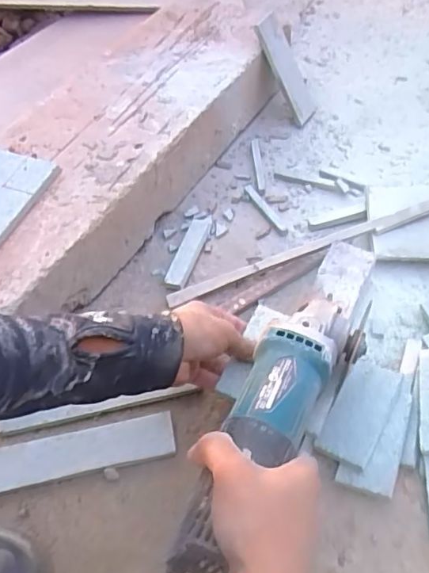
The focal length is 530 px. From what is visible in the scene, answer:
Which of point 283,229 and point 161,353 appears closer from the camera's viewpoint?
point 161,353

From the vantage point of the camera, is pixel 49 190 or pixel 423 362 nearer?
pixel 423 362

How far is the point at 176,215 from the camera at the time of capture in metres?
0.679

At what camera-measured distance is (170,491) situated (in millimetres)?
490

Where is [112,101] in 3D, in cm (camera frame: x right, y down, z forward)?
(-13.0, -23.6, 66.8)

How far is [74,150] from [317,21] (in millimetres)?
612

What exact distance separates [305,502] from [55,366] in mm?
190

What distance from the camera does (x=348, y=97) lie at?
807 millimetres

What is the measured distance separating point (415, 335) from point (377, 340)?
4.2 centimetres

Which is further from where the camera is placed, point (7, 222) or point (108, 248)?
point (108, 248)

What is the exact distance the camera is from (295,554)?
29.5 centimetres

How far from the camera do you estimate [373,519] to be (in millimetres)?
462

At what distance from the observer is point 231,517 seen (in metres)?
0.304

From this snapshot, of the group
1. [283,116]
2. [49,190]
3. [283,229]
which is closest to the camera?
[49,190]

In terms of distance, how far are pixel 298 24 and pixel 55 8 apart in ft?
1.467

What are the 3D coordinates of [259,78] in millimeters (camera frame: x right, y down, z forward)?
(65, -302, 747)

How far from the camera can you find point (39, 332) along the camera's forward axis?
14.84 inches

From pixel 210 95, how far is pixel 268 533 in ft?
1.735

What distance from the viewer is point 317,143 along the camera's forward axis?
0.748 meters

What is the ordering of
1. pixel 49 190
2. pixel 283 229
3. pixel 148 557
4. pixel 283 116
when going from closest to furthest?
pixel 148 557 → pixel 49 190 → pixel 283 229 → pixel 283 116

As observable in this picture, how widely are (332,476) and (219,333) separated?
6.66 inches

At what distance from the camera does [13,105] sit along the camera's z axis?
0.804 metres

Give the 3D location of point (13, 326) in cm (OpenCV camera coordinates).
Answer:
(-13.8, 2.7, 37.2)
